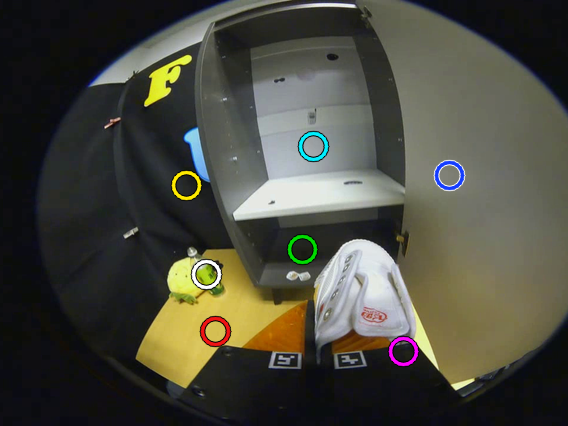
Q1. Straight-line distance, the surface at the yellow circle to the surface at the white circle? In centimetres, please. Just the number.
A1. 44.7

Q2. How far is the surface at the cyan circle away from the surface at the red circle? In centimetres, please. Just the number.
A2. 68.7

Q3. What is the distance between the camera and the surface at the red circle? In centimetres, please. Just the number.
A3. 43.5

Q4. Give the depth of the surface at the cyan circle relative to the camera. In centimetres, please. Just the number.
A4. 54.3

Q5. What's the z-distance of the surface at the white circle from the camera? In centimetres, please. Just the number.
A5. 53.0

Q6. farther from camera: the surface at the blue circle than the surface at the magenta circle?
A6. yes

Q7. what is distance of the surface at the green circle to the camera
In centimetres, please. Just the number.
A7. 53.7

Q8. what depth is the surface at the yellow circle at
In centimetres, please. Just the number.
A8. 75.2

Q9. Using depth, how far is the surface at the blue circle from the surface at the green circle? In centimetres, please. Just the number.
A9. 43.5

